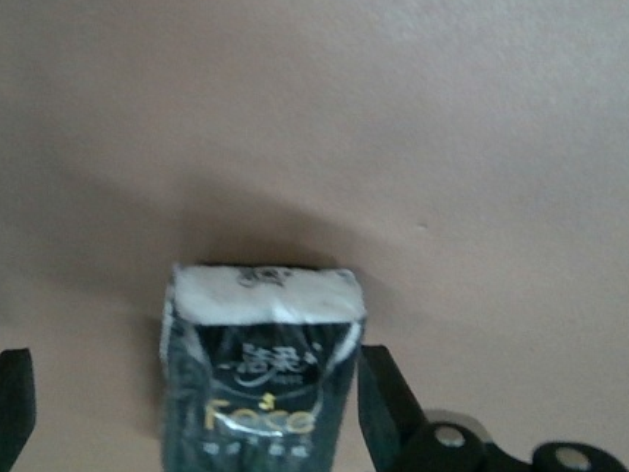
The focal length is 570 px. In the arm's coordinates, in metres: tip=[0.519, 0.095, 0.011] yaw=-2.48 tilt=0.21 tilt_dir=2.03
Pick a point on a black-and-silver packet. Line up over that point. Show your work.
Black-and-silver packet: at (262, 385)
Where the gripper would land: (195, 358)
Gap right in the picture ≈ 0.019 m
Gap up in the picture ≈ 0.004 m
Picture right, in the arm's axes = (cos(yaw), sin(yaw)) = (cos(-2.48), sin(-2.48)) = (-0.789, -0.614)
Picture up, in the arm's axes = (-sin(yaw), cos(yaw)) = (0.614, -0.789)
Move = gap right × picture right + gap up × picture up = 0.019 × (-0.789, -0.614) + 0.004 × (0.614, -0.789) = (-0.013, -0.015) m
Goal = tip + move = (0.519, 0.095) + (-0.013, -0.015) = (0.506, 0.080) m
Length of the move = √((-0.013)² + (-0.015)²) = 0.01985 m
Lined up already (within 0.02 m)? 0.01985 < 0.02, so yes
